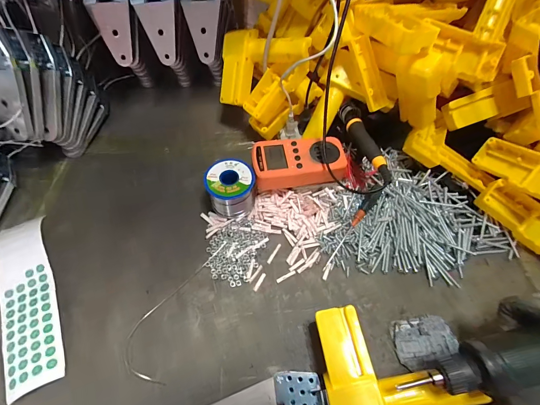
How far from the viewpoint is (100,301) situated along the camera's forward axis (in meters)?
0.349

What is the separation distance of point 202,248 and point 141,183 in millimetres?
155

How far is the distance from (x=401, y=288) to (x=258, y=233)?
0.657 feet

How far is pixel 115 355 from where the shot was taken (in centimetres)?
31.8

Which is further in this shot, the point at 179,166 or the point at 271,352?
the point at 179,166

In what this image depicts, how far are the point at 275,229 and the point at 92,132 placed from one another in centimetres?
35.6

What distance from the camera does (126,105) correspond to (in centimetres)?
54.3

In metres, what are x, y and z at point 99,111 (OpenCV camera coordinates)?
(-0.293, -0.156, 0.496)

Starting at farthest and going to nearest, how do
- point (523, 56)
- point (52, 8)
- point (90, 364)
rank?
point (52, 8)
point (523, 56)
point (90, 364)

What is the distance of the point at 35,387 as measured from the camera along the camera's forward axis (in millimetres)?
292

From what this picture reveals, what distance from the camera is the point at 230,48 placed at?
0.448m

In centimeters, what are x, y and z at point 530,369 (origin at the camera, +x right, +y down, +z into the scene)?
(21.9, 14.1, 24.2)

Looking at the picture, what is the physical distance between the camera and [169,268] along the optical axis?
37.7 cm

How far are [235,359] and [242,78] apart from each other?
15.39 inches

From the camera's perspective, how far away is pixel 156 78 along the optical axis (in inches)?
23.34

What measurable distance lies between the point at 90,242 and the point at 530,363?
494 millimetres

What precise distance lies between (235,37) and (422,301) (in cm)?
45.4

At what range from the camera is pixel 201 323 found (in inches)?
13.46

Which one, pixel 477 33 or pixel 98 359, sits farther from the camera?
pixel 477 33

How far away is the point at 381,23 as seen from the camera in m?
0.352

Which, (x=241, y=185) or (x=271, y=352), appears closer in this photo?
(x=271, y=352)

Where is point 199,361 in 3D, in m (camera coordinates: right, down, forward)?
(-0.079, 0.178, 0.322)

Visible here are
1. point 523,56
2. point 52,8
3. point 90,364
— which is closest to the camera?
point 90,364
